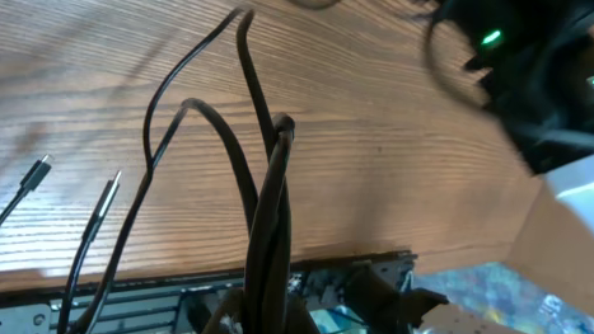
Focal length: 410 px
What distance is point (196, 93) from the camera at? ~380 mm
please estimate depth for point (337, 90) ~482 mm
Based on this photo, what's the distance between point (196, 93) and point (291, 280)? ~281 mm
